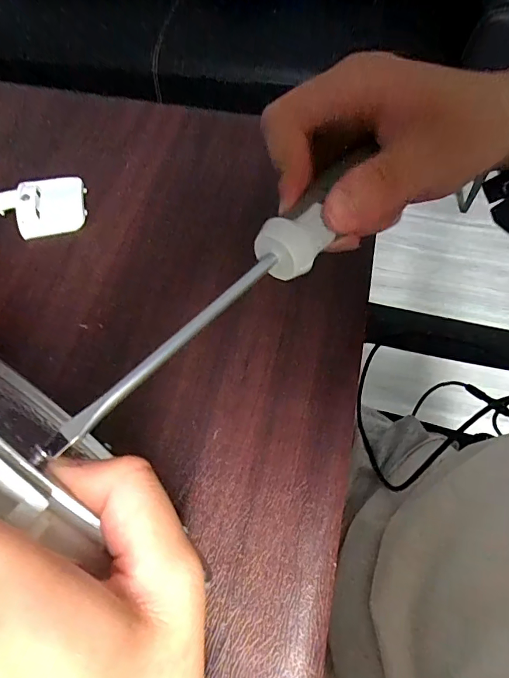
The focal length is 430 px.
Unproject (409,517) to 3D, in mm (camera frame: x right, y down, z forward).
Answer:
(139, 160, 382)

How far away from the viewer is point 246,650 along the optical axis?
0.832 ft

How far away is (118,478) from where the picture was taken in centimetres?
12.0

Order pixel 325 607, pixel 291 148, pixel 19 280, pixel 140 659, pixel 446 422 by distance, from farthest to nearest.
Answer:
pixel 446 422, pixel 19 280, pixel 325 607, pixel 291 148, pixel 140 659

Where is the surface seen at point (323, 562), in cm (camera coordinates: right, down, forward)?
(4.5, 14.6, 27.7)

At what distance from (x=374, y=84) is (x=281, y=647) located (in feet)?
0.98

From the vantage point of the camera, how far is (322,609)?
26.5 cm

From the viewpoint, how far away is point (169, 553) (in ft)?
0.37

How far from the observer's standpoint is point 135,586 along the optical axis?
0.354 ft

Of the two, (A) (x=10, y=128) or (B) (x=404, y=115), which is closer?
(B) (x=404, y=115)

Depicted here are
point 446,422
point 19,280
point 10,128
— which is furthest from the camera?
point 446,422

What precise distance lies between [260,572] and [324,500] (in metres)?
0.06

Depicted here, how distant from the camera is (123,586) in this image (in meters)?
0.11

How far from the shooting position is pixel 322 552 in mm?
280

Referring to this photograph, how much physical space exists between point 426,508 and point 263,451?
0.16 metres

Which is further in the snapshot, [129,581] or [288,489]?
[288,489]

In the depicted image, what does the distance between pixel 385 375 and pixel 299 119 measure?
3.277ft

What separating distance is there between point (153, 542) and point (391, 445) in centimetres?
43.5

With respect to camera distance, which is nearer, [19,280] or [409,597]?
[409,597]

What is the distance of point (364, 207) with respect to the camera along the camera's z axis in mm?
159

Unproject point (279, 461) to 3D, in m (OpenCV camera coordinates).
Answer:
(0.018, 0.089, 0.309)

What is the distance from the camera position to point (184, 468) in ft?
1.01

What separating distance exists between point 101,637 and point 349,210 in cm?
14.6
